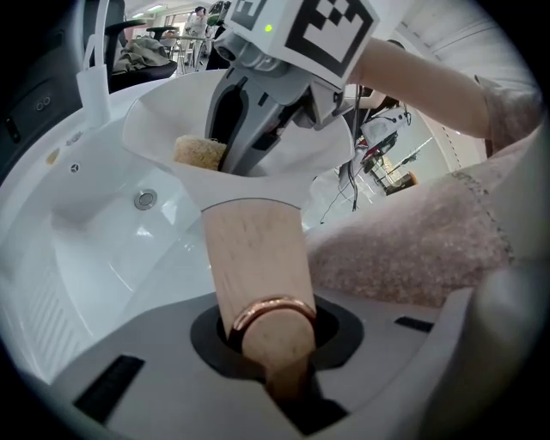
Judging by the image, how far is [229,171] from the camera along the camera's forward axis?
0.392ft

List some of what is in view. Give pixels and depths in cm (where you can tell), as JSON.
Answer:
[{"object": "pan", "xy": [155, 130]}, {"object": "sponge", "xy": [199, 151], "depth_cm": 10.1}]

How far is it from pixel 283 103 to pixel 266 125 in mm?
21

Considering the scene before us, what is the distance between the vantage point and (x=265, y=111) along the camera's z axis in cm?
7.9

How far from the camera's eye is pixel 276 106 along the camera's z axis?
7.5 centimetres

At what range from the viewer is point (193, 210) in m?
0.273

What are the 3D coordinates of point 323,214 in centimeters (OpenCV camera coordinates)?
(60.6, -6.0, 157.5)

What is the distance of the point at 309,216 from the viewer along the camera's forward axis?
143.9 centimetres

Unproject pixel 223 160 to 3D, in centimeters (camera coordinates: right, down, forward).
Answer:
(-5.1, -5.9, 11.8)

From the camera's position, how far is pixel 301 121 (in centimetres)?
12.1

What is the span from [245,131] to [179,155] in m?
0.062

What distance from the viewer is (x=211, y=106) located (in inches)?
4.38

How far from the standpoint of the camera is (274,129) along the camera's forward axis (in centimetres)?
11.0

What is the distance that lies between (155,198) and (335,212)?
1851 millimetres

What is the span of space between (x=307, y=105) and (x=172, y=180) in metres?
0.363
